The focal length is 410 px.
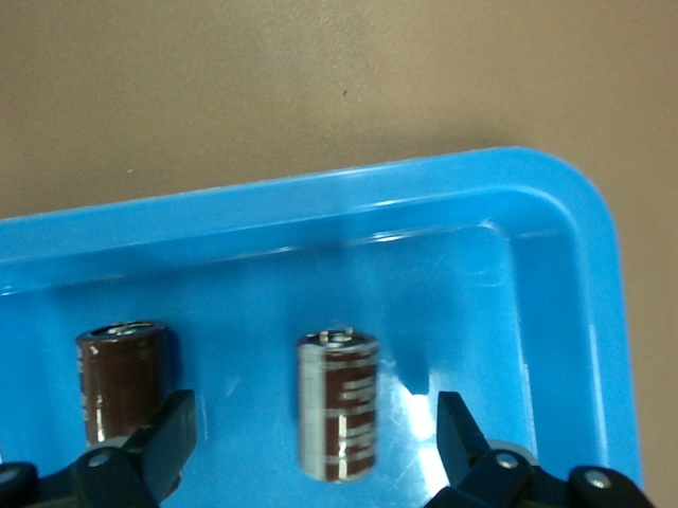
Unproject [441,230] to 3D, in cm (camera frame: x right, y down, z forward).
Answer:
(3.9, -1.1, 16.2)

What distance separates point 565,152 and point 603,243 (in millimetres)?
48

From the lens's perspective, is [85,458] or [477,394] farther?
[477,394]

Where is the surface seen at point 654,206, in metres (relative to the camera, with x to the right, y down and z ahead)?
(0.127, -0.021, 0.166)

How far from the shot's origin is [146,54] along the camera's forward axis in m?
0.158

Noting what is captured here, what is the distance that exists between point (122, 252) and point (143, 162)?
43 millimetres

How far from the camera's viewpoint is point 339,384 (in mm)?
137

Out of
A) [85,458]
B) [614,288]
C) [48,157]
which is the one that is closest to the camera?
[85,458]

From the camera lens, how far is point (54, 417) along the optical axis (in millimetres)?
164

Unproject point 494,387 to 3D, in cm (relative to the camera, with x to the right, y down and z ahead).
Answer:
(6.2, 5.3, 16.8)

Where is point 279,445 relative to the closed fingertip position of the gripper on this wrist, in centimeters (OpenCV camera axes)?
(-1.5, 1.4, 0.3)

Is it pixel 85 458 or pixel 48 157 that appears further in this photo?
pixel 48 157

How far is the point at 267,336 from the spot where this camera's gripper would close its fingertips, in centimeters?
3.7

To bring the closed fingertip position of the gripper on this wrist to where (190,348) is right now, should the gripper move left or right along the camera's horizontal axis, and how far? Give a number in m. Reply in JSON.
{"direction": "left", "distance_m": 0.050}

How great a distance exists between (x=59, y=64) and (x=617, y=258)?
21.5 cm

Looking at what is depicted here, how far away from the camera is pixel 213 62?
6.25 inches

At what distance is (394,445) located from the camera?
6.62 inches

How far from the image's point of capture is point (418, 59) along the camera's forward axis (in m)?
0.161

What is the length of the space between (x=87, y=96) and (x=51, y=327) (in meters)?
0.092

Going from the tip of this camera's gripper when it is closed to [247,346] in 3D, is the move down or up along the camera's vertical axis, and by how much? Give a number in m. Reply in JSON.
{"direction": "up", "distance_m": 0.027}

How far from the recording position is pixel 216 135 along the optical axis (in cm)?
16.0

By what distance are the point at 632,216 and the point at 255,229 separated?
15.1 cm

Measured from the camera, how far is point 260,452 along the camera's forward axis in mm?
167

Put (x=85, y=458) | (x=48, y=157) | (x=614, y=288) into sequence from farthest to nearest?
(x=48, y=157) → (x=614, y=288) → (x=85, y=458)

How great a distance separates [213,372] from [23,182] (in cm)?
10.5

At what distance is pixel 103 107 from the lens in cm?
15.9

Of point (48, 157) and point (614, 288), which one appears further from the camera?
point (48, 157)
